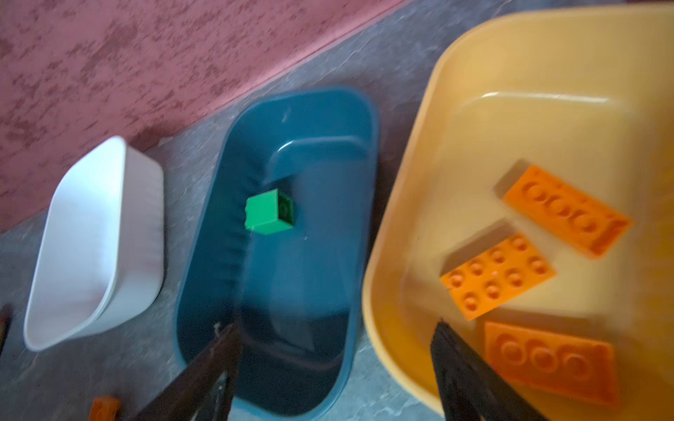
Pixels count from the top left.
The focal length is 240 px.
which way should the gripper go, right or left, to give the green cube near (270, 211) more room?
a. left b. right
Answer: b. right
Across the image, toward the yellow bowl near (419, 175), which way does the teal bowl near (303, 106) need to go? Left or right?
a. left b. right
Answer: b. right
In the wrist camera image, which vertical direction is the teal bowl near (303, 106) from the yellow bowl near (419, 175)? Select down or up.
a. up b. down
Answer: a. up
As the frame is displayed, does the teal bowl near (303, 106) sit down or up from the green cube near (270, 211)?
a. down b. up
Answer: b. up
